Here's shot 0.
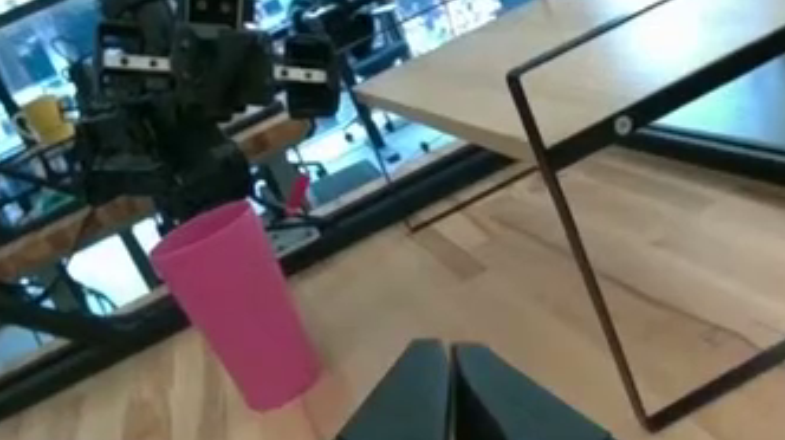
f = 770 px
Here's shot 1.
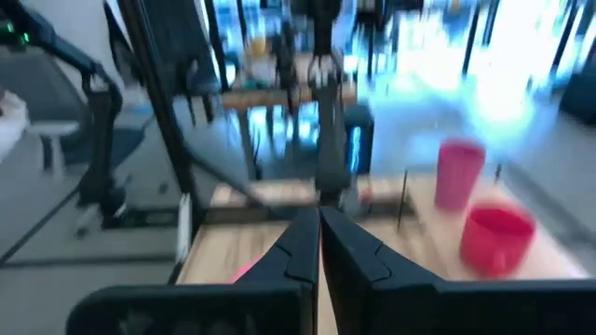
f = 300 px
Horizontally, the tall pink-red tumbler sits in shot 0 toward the left.
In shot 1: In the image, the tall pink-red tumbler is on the right.
